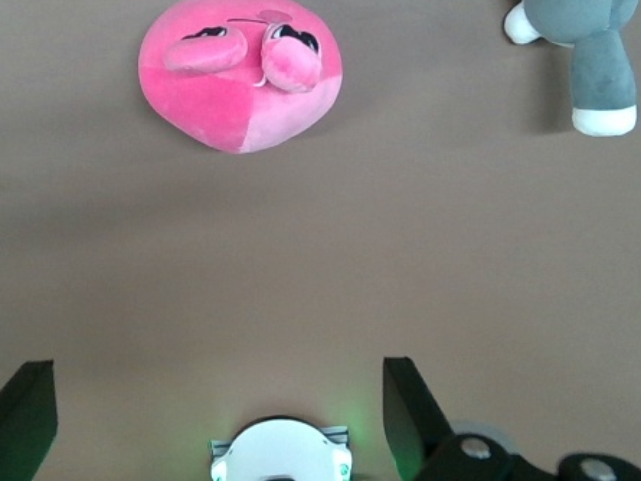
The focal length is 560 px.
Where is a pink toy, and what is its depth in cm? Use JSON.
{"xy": [239, 64], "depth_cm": 43.9}
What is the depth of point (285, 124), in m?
0.489
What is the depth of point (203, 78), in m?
0.448
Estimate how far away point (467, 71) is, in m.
0.596
